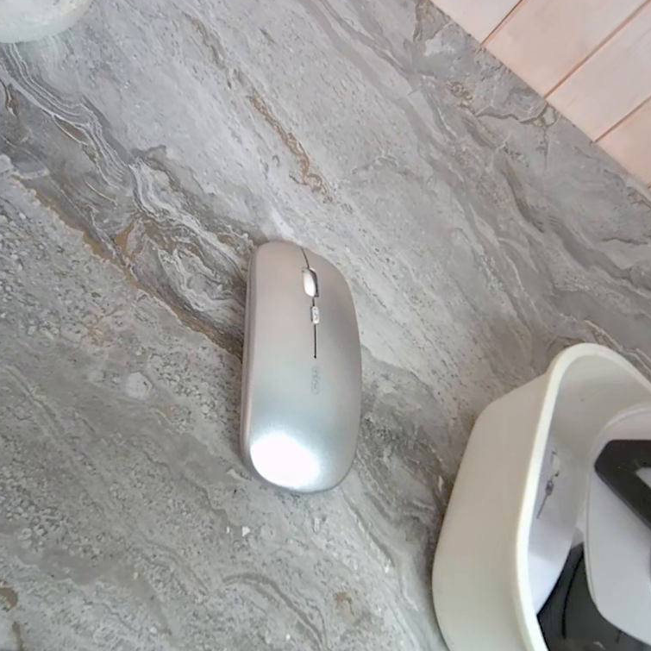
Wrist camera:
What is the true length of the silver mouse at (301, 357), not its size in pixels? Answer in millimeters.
105 millimetres
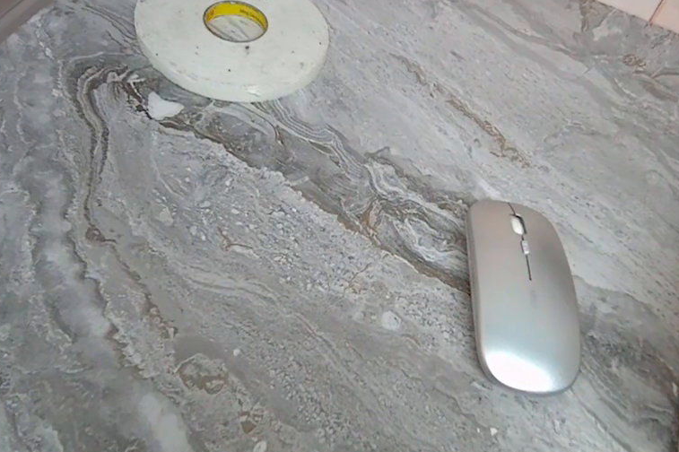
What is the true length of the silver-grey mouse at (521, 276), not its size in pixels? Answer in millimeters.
98 millimetres
